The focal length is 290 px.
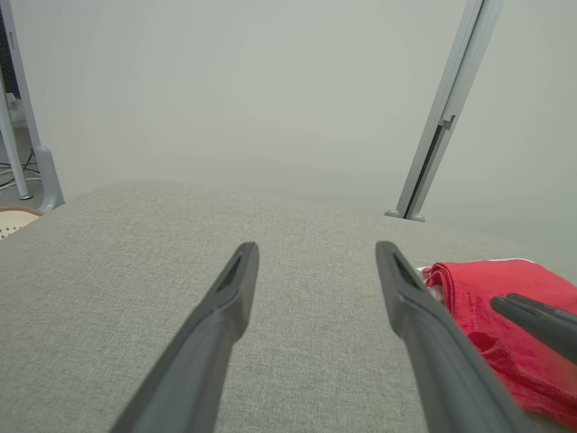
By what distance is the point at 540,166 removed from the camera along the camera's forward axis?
2.198 ft

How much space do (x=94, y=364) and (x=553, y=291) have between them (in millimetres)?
367

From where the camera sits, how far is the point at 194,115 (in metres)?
0.75

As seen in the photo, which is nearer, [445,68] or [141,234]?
[141,234]

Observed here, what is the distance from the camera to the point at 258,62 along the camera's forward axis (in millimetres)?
675

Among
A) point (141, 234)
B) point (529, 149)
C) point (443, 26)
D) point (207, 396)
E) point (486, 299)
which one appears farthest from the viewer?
point (529, 149)

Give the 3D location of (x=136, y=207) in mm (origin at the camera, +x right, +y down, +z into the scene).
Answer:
(-188, -10, 391)

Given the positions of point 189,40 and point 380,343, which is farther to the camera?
point 189,40

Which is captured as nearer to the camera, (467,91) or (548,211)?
(467,91)

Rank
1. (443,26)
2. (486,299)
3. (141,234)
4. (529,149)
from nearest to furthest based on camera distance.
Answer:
(486,299)
(141,234)
(443,26)
(529,149)

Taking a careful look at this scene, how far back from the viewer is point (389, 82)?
0.65 m

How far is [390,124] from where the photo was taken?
27.18 inches

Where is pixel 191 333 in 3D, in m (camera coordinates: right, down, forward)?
(-0.023, 0.027, 0.071)

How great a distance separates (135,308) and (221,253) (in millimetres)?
92

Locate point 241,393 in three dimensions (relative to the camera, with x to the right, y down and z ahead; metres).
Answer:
(-0.030, 0.114, 0.188)

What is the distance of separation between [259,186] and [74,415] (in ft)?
2.19

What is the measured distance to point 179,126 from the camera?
0.77 m

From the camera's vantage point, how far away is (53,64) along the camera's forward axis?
73.8 centimetres

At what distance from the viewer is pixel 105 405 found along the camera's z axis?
0.591 ft

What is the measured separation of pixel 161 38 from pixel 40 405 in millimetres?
719

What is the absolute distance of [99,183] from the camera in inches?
34.49

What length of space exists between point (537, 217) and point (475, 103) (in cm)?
38.0

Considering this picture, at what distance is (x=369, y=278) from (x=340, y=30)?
0.56 meters
